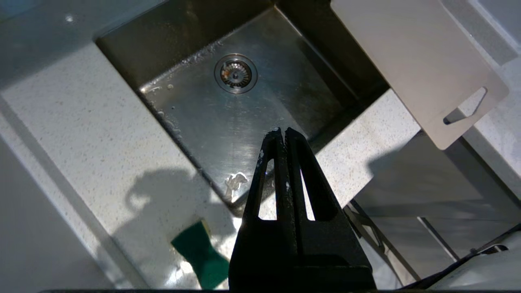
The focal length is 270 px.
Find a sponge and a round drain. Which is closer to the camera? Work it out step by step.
Sponge: at (192, 240), depth ~ 36.1 cm
Round drain: at (236, 70), depth ~ 71.0 cm
Depths: 36.1 < 71.0
Closer to the camera: sponge
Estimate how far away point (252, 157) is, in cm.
66.3
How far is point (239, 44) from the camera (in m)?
0.729
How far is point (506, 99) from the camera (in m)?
0.592
